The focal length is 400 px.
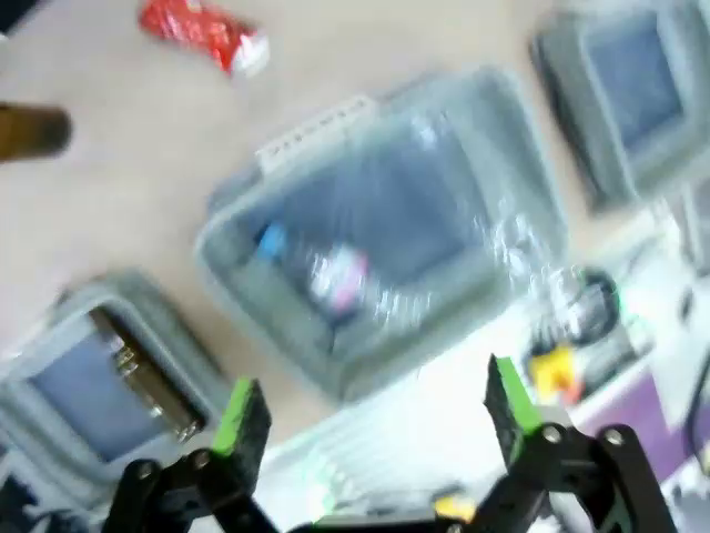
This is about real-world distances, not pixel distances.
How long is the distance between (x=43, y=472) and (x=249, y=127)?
1.563 feet

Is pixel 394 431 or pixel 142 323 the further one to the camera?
pixel 394 431

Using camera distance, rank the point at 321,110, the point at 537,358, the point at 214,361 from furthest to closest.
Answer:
the point at 537,358 > the point at 214,361 > the point at 321,110

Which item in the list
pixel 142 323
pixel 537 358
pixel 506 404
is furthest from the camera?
pixel 537 358

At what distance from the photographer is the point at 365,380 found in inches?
14.54

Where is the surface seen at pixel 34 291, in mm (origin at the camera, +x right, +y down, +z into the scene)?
(-364, 21, 354)

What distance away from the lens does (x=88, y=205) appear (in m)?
0.342

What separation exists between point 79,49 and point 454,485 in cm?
91.9

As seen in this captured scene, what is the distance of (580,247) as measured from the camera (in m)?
0.451

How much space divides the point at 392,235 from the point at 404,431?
1.318ft

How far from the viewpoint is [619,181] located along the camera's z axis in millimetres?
355

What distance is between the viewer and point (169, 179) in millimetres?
352

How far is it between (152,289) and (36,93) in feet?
0.834

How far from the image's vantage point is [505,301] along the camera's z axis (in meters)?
0.358

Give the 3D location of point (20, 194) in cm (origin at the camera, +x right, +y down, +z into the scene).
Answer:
(-36.3, -8.4, 32.1)

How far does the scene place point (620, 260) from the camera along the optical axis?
0.625 metres

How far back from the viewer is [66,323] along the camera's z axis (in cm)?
29.7

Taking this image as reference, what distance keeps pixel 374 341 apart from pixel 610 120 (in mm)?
331

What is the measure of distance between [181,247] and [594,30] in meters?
0.533

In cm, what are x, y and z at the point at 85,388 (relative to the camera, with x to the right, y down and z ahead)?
(-32.4, 13.8, 39.3)

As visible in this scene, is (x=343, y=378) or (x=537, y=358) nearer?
(x=343, y=378)

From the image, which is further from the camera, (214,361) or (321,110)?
(214,361)

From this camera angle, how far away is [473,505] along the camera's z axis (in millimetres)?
692
